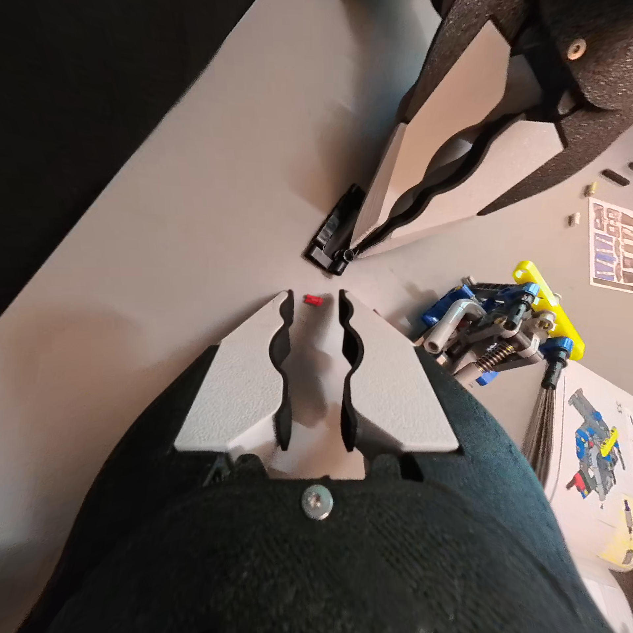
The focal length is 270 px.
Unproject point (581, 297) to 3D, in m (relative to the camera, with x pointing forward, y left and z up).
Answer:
(0.221, -0.221, 0.016)

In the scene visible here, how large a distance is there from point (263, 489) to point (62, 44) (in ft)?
0.551

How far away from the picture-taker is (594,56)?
0.101m

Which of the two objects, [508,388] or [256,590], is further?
[508,388]

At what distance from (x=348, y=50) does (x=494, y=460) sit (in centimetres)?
24.5

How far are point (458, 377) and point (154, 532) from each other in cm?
13.0

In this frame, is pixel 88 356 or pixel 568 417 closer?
pixel 88 356

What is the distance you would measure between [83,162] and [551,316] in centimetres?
23.2

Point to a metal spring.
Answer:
(493, 359)

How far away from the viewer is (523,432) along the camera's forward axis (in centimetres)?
19.4

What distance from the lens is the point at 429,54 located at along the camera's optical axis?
0.106 metres

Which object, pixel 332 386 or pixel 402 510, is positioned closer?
pixel 402 510

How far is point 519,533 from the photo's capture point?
0.160 feet

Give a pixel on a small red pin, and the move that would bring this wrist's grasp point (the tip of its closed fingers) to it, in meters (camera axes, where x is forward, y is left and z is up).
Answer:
(314, 300), offset (0.002, 0.001, -0.005)

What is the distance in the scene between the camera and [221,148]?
152mm

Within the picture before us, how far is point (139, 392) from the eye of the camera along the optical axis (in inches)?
5.19

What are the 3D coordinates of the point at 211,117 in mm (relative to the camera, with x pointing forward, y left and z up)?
(152, 60, 114)

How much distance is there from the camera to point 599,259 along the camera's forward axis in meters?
0.231

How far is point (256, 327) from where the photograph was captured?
102 mm
